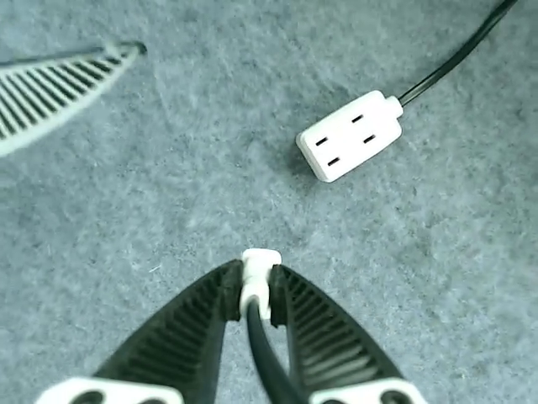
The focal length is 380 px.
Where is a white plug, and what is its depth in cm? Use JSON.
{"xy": [357, 130], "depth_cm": 19.4}
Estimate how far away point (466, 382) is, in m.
0.238
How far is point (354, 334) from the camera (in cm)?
9.3
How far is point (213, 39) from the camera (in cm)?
20.1
